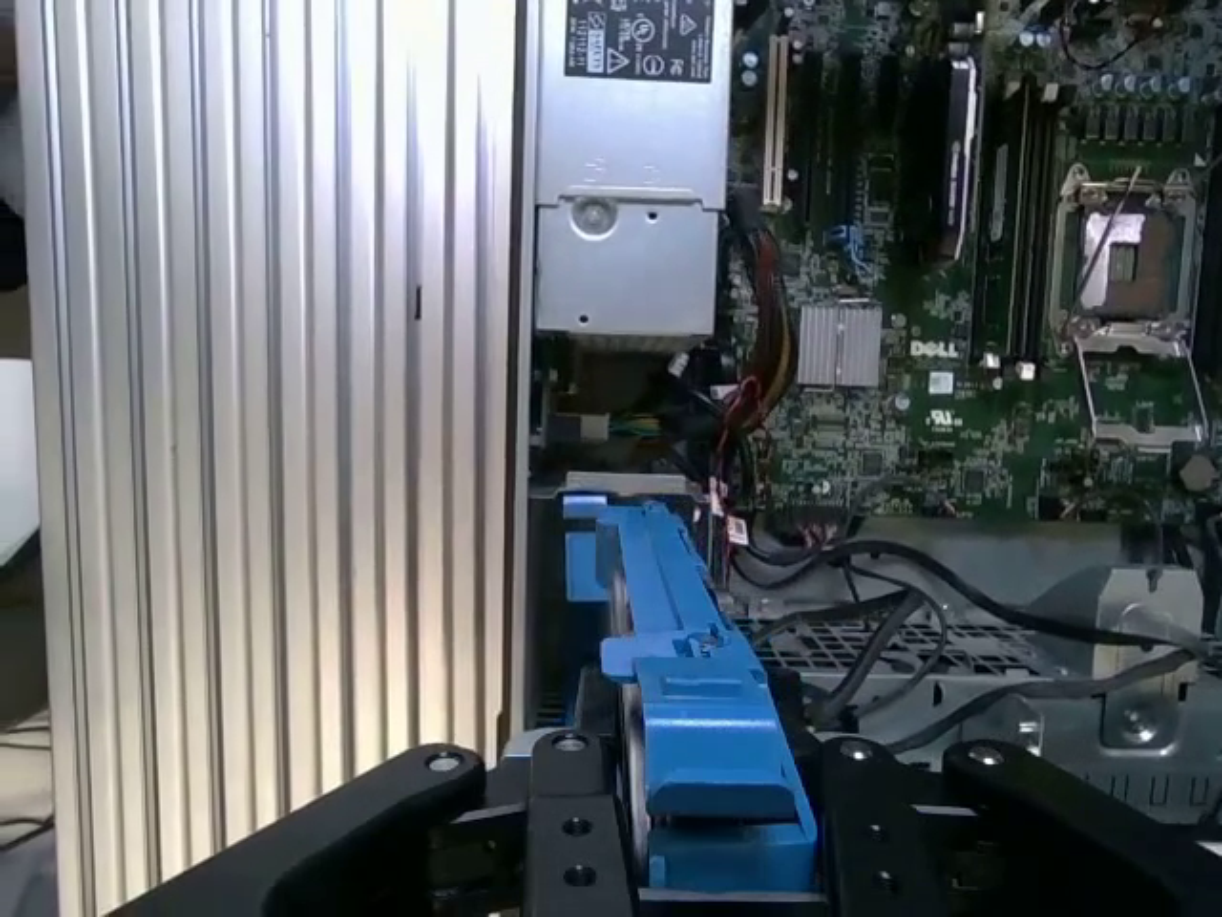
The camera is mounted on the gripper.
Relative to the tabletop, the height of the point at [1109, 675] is 10 cm.
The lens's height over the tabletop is 44 cm.
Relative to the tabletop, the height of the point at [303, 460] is 0 cm.
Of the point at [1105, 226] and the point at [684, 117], the point at [1105, 226] is lower.
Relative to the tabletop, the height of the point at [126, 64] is 0 cm.
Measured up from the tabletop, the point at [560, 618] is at 15 cm.
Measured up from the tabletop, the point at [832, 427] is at 2 cm.
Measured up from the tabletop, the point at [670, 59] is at 17 cm.
